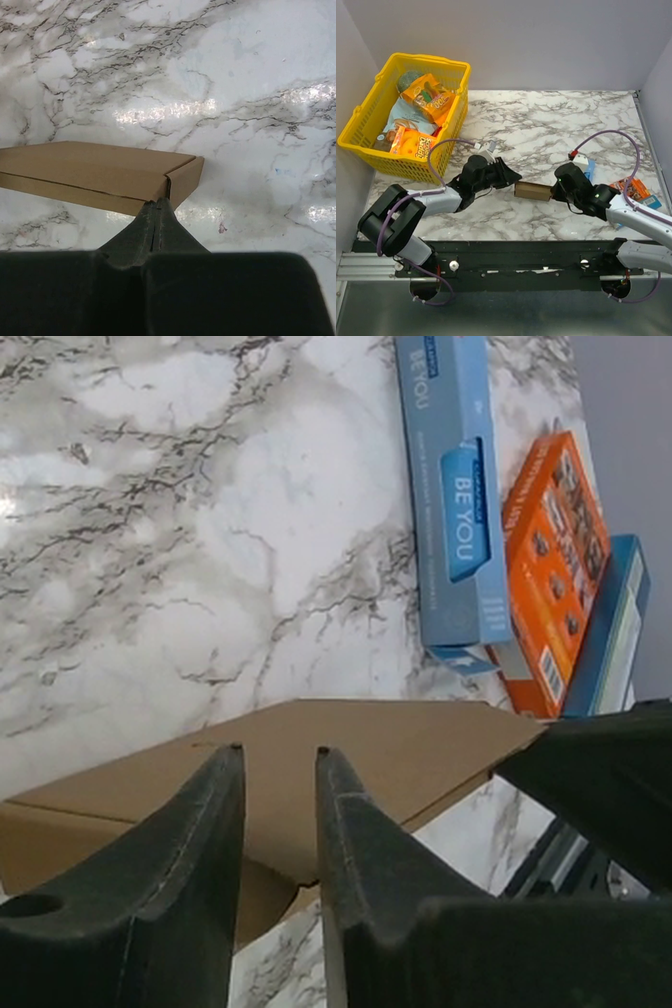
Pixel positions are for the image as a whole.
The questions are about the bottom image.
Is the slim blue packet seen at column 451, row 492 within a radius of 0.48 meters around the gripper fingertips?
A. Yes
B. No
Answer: A
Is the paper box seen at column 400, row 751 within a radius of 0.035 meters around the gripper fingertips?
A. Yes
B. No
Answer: B
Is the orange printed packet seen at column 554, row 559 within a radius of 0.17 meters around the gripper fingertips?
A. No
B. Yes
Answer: A
